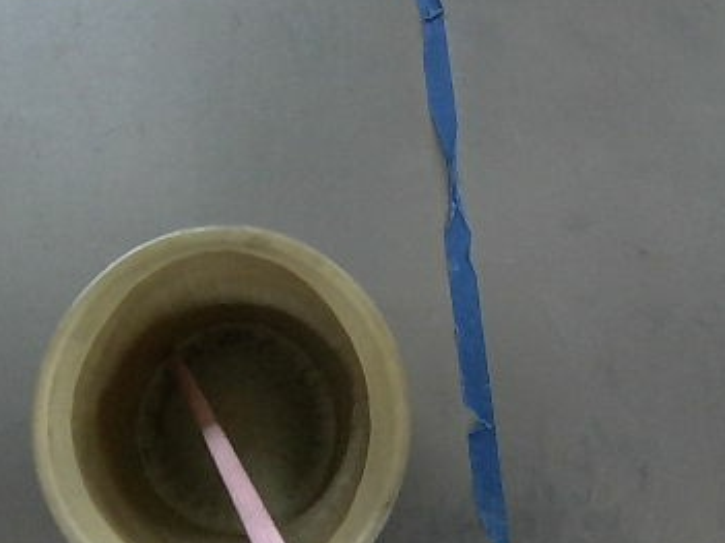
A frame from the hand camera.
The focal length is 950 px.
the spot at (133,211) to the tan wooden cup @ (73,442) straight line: 14.3 centimeters.
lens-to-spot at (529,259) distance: 35.1 centimeters.
